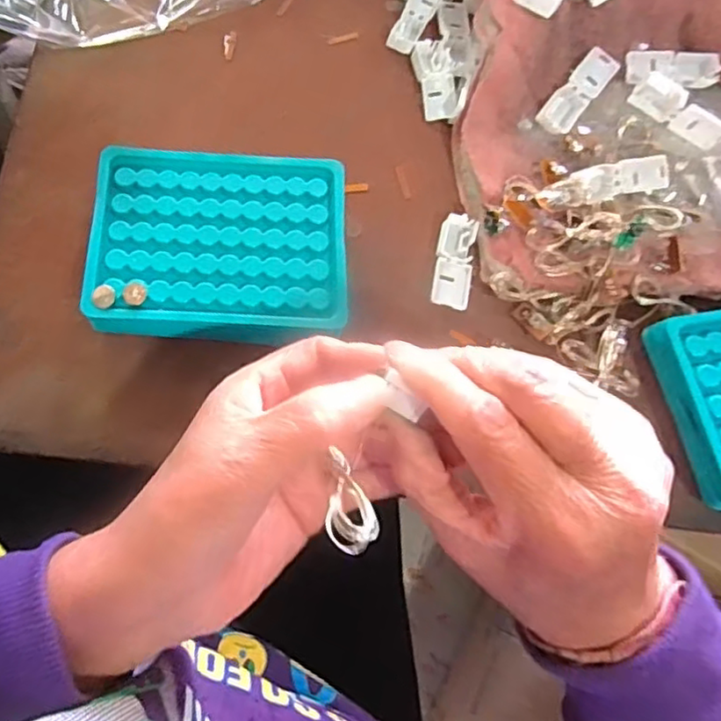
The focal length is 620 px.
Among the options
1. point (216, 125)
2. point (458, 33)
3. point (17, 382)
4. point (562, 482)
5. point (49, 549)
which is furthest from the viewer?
point (458, 33)

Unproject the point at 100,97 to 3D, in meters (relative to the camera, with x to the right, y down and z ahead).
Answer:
(-0.157, -0.160, 0.335)

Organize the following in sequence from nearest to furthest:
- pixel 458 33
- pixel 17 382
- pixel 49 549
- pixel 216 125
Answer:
pixel 49 549, pixel 17 382, pixel 216 125, pixel 458 33

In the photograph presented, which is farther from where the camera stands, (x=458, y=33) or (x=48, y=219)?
(x=458, y=33)

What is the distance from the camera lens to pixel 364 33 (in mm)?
399

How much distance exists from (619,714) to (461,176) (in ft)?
0.875

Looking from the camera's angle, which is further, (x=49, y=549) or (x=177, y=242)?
(x=177, y=242)

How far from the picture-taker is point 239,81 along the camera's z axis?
0.373 metres

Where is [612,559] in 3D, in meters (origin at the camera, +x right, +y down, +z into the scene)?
(0.070, 0.056, 0.213)

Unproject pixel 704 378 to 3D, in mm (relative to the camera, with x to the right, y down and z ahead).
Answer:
(170, 4, 367)

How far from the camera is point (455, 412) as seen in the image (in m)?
0.208

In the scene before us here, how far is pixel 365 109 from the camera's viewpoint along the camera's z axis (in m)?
0.388

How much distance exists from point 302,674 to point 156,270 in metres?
0.221

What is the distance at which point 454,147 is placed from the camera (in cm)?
38.8

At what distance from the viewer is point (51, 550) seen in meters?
0.230

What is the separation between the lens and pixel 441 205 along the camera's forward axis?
0.382 m

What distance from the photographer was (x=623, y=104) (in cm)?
39.9

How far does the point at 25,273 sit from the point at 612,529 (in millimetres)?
290

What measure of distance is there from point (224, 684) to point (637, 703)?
15.4 centimetres

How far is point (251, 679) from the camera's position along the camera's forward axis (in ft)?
0.954

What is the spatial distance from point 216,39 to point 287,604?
45.4 cm

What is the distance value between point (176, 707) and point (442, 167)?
310mm

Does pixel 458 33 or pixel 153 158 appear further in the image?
pixel 458 33
